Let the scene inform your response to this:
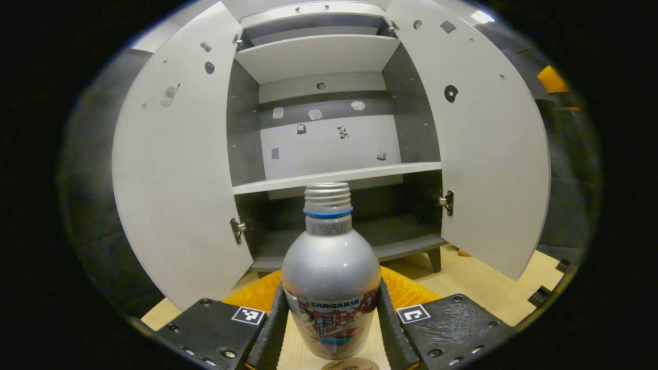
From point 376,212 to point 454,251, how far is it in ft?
0.985

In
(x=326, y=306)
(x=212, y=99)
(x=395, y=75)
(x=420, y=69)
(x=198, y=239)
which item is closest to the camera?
(x=326, y=306)

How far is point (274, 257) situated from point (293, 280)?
321 millimetres

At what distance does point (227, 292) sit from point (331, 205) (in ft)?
0.959

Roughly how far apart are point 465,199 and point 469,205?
15 mm

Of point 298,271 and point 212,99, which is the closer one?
point 298,271

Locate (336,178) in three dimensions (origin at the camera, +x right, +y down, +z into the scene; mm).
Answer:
(14, -13, 314)

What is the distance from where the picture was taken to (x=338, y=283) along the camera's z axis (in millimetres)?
76

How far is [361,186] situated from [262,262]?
0.383 metres

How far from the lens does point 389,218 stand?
0.509 m

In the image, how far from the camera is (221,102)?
0.285 meters

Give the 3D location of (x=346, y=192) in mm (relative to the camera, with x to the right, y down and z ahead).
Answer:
(10, 5, 99)

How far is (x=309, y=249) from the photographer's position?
89 mm

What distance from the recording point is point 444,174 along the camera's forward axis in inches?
12.43

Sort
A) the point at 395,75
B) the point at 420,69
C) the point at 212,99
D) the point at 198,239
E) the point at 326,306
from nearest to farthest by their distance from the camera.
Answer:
the point at 326,306, the point at 198,239, the point at 212,99, the point at 420,69, the point at 395,75

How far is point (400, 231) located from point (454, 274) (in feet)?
0.688

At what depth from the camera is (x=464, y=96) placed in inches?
7.86

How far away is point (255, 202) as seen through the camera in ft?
1.454

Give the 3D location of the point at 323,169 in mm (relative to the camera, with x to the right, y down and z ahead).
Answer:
(-19, -58, 595)

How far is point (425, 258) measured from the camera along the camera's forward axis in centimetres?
42.2

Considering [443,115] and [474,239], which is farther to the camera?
[443,115]

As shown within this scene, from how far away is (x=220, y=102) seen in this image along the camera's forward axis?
284 mm

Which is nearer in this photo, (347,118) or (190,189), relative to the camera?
(190,189)
